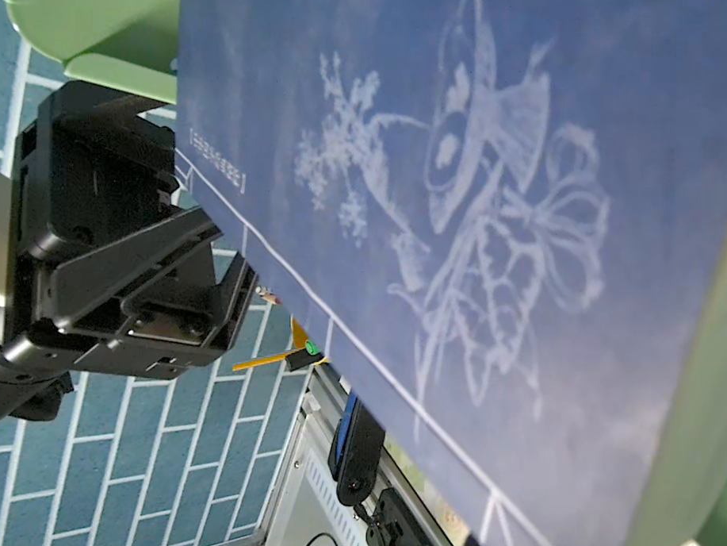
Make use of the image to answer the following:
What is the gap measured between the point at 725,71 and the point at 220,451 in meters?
0.786

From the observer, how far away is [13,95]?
50.9 centimetres

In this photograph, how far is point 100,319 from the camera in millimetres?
208

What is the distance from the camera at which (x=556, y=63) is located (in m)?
0.056

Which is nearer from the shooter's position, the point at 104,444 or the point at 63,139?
the point at 63,139

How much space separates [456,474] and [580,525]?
0.073ft

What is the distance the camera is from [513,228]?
65 mm

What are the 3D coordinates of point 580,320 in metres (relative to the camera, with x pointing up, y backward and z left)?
(-0.005, -0.057, -0.025)

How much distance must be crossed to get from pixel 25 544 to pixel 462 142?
78.0 centimetres

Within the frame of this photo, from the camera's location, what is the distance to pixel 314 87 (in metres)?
0.111

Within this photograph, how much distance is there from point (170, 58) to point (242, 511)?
743 millimetres

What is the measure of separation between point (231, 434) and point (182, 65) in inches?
25.24

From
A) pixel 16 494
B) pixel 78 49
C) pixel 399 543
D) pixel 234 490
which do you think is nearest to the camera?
pixel 78 49

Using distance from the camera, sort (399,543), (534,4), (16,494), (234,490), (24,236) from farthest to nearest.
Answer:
(234,490), (16,494), (399,543), (24,236), (534,4)

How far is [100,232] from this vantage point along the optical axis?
229mm

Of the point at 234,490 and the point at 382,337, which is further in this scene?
the point at 234,490

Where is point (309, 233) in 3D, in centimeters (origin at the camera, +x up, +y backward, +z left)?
(0.8, -11.7, 0.9)

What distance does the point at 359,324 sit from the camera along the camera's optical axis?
10.1 centimetres

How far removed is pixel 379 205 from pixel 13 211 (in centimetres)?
18.7

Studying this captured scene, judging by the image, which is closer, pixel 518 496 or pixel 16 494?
pixel 518 496

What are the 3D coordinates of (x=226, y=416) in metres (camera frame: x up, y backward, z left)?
(-0.165, -0.746, 0.155)

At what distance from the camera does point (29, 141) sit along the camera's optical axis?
0.817ft

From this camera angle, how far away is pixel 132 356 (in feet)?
0.745
